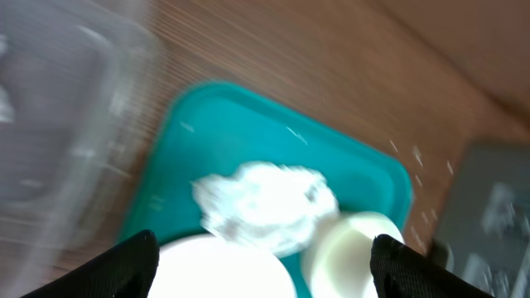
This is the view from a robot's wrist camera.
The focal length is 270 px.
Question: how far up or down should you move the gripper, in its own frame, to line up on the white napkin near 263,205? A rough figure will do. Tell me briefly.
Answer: Move 9 cm down.

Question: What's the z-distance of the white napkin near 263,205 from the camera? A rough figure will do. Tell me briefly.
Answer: The depth is 26 cm.

